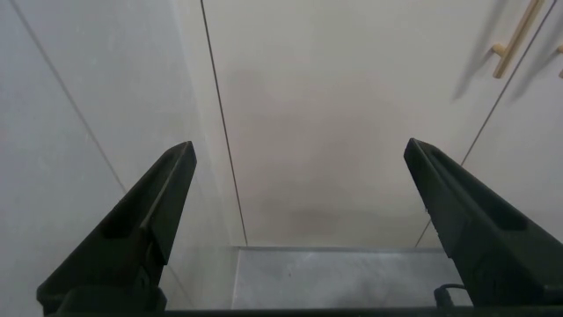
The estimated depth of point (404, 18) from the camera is 30cm.
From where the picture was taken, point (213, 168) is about 47cm away.
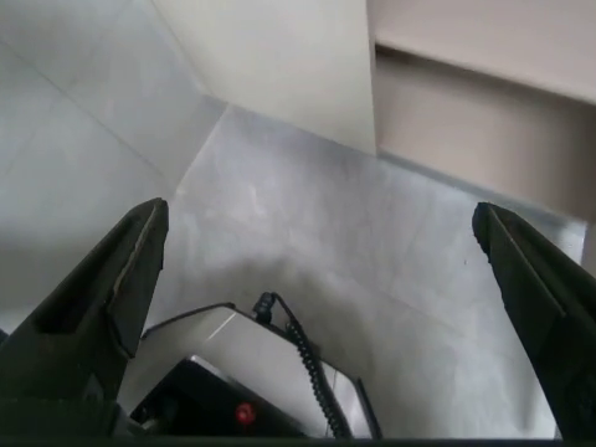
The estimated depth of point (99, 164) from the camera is 74cm.
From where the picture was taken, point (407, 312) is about 78cm away.
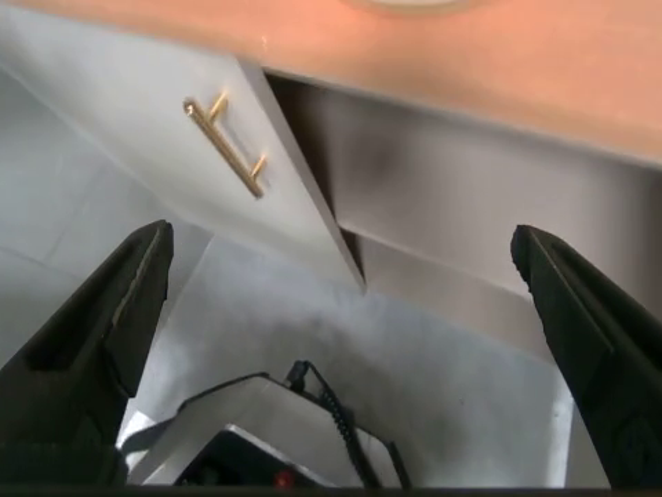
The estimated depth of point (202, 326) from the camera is 99cm.
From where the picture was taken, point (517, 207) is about 57cm away.
